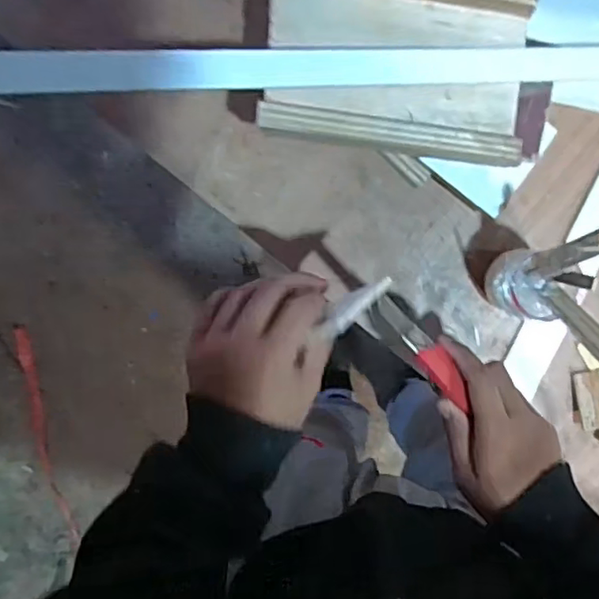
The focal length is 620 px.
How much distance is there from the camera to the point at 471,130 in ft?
1.52

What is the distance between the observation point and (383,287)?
0.43 meters

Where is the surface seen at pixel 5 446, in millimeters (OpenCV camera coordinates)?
(-583, 305, 1371)

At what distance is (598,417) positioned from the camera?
0.57m

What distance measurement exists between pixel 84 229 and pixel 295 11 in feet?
3.17

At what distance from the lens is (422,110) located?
478mm

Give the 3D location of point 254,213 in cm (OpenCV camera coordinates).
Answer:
(-3.5, -7.9, 58.4)

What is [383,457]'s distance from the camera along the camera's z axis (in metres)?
1.28

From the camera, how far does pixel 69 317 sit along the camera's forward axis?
135.2 centimetres

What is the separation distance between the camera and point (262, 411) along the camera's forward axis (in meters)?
0.40

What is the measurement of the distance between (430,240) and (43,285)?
985 mm

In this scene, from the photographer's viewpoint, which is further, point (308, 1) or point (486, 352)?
point (486, 352)

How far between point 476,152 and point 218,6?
0.910 feet

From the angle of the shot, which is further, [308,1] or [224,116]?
[224,116]

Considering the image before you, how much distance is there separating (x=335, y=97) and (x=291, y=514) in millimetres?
353

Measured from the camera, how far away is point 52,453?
1.37 m

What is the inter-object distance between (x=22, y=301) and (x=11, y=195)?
0.21m

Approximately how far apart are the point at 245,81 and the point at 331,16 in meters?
0.09

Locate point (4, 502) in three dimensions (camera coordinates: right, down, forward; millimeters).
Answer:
(-595, 427, 1387)

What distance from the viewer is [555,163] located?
57.7 centimetres
